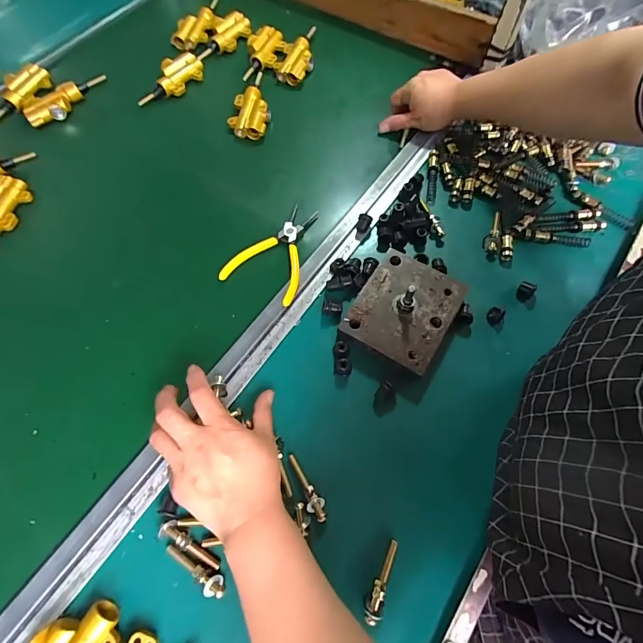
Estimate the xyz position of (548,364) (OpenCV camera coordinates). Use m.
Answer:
(0.151, 0.028, 0.237)

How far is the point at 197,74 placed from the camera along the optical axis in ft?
1.896

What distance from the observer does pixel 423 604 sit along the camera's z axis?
0.957ft

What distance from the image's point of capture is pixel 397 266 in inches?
15.92

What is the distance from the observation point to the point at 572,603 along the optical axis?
0.154m

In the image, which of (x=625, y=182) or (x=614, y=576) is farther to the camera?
(x=625, y=182)

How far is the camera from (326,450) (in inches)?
14.08

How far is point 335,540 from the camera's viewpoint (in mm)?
318

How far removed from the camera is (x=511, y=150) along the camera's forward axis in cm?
48.8

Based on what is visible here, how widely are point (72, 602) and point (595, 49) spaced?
2.202ft

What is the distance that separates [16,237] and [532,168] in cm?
69.1

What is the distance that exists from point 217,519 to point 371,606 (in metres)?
0.147

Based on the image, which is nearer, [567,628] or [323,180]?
[567,628]

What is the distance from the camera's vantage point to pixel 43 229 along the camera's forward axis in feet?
1.567

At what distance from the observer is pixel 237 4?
690 mm

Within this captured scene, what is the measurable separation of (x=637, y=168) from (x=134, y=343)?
27.11 inches

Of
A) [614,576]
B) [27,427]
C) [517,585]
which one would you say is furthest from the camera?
[27,427]

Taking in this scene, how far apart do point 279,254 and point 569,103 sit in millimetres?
341

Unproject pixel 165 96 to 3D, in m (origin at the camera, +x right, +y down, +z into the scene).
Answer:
(-0.248, -0.358, 0.565)

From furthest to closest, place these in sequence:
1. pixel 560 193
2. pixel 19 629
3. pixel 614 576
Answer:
pixel 560 193, pixel 19 629, pixel 614 576

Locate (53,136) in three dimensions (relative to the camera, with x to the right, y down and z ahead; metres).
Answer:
(-0.406, -0.281, 0.540)

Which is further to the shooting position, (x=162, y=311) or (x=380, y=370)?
(x=162, y=311)

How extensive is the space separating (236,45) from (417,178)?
0.421 metres
